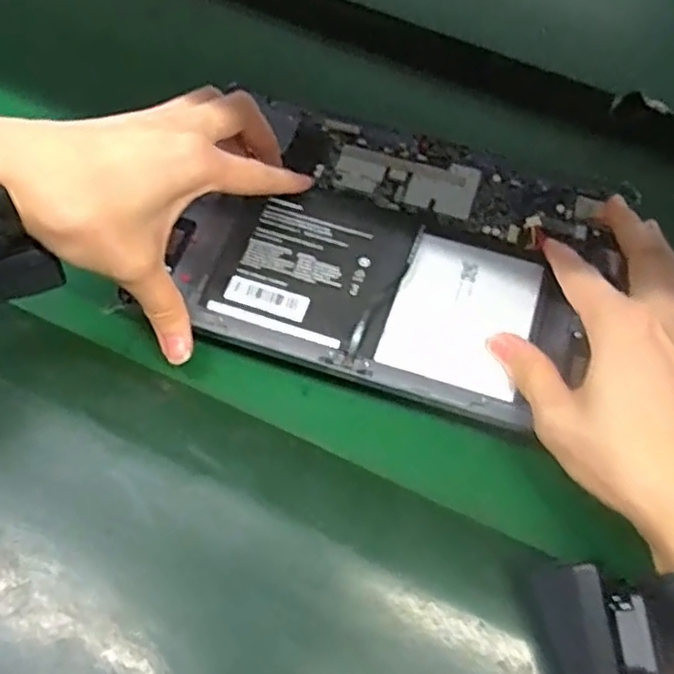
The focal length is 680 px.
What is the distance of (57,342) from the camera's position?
0.348 metres

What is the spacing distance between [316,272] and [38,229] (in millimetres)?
144

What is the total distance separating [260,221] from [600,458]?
8.51 inches

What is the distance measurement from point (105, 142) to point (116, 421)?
0.131 m

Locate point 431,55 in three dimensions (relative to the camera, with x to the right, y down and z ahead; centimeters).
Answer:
(7.2, -21.4, 52.0)

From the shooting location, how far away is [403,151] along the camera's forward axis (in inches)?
16.29

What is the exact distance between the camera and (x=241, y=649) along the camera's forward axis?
0.292 metres

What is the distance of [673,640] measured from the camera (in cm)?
23.3

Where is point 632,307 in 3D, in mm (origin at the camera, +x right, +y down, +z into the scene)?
(129, -13, 299)

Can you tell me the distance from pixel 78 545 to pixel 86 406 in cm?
6.6

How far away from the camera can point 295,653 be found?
0.291m

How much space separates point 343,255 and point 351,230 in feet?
0.060

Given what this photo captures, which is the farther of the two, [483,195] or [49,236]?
[483,195]

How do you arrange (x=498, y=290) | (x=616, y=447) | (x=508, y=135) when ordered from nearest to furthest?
(x=616, y=447) → (x=498, y=290) → (x=508, y=135)

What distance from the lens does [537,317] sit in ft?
1.195

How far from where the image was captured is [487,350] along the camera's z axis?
34.7cm

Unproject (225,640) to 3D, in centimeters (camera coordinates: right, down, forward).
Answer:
(-4.8, 13.0, 29.4)

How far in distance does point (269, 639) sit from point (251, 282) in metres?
0.176

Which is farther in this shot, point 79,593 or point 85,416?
point 85,416

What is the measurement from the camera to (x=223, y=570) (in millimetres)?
308

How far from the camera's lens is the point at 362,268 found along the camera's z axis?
1.222 ft

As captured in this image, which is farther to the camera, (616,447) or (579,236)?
(579,236)

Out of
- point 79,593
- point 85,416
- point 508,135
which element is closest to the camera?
point 79,593
